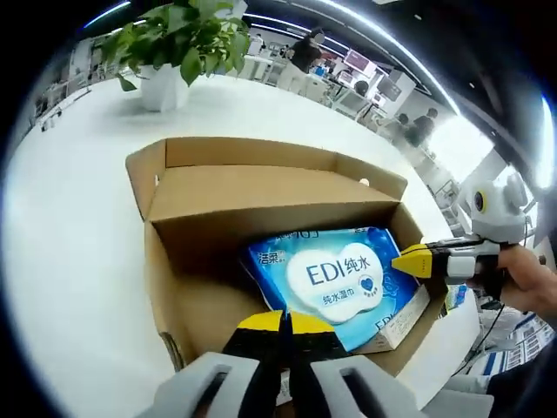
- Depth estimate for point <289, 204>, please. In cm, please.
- 13.6 centimeters
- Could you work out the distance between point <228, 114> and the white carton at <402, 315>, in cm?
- 50.2 centimeters
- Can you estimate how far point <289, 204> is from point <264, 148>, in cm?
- 15.2 centimeters
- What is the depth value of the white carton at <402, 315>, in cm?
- 14.5 centimeters
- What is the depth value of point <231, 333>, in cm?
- 13.8 centimeters
